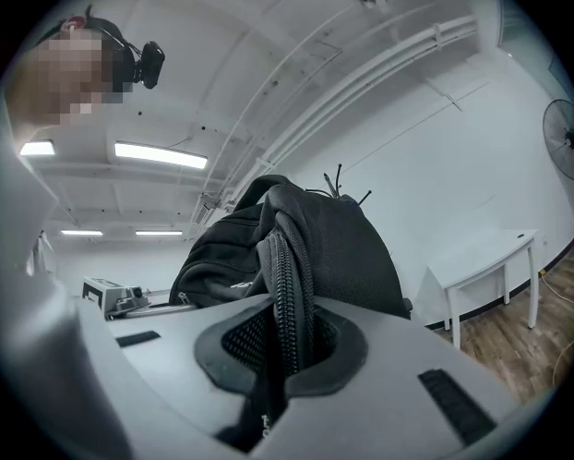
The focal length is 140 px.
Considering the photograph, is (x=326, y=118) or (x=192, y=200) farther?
(x=192, y=200)

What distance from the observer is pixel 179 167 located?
7.119ft

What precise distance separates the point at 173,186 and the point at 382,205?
12.542ft

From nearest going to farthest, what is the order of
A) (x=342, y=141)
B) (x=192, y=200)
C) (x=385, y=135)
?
(x=385, y=135) → (x=342, y=141) → (x=192, y=200)

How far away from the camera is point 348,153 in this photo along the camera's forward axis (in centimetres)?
162.9

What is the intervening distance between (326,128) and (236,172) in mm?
1747

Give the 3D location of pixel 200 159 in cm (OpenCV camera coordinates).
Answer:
(-116.0, -94.2, 157.6)

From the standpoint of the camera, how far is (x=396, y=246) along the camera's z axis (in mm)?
1292

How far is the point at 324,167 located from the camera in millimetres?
1882

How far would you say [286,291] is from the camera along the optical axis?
9.3 cm

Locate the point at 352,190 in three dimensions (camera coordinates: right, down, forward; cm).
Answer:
(82.0, -49.3, 162.5)

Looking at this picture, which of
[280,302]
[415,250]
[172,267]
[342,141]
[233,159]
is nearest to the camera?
[280,302]

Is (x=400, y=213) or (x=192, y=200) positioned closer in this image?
(x=400, y=213)

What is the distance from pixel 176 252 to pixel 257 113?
4.651 m

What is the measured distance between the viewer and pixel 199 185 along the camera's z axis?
108.05 inches

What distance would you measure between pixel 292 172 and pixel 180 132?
6.806 feet

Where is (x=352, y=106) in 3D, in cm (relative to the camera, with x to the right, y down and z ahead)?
(94.0, -178.0, 149.9)

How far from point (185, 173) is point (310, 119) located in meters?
2.549

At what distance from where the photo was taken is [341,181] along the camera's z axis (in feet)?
5.614

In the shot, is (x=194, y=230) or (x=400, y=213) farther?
(x=194, y=230)

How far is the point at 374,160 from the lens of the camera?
141.5 centimetres

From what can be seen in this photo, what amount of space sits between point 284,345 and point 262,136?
2.617m

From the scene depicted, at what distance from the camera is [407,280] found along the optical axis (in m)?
1.193
